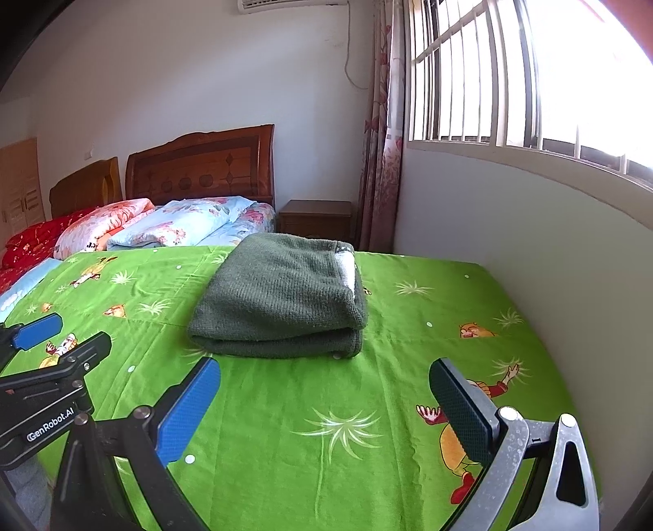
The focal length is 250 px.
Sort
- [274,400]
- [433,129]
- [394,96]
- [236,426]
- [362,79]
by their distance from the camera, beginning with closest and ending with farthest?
[236,426], [274,400], [433,129], [394,96], [362,79]

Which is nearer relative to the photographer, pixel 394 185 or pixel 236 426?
pixel 236 426

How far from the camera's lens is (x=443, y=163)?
0.694m

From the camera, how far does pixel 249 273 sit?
297 millimetres

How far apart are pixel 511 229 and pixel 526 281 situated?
111 mm

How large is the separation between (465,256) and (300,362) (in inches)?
21.29

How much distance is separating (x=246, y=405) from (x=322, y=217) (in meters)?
1.374

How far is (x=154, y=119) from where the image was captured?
1.388 m

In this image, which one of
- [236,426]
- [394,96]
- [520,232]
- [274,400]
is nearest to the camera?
[236,426]

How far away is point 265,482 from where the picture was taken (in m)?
0.150

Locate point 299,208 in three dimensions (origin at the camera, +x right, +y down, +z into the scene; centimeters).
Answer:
(-16.1, -48.9, 157.0)

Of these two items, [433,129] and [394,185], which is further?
[394,185]

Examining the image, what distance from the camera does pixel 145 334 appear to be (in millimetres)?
284

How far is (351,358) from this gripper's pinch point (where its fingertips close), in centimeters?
15.2

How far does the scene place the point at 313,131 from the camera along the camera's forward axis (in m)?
1.491

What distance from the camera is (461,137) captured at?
59.5 cm

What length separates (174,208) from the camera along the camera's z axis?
115.1cm

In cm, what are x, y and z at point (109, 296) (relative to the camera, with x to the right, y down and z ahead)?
(-41.6, 2.4, 35.2)

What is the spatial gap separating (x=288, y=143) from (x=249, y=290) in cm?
161.3

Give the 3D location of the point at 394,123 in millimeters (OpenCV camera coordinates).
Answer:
(364, -842, 1086)

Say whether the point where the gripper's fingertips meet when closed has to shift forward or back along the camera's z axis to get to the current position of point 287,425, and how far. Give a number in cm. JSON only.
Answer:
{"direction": "forward", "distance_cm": 7.0}

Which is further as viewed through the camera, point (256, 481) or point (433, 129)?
point (433, 129)

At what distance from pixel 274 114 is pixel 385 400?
1816 mm

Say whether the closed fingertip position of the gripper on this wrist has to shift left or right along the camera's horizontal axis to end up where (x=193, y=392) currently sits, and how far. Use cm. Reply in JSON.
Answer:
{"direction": "left", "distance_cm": 5.2}

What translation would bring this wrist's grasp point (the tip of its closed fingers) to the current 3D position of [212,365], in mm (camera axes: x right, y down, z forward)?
(-51, 0, -28)

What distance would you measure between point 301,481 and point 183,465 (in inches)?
4.14

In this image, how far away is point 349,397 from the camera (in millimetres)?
228
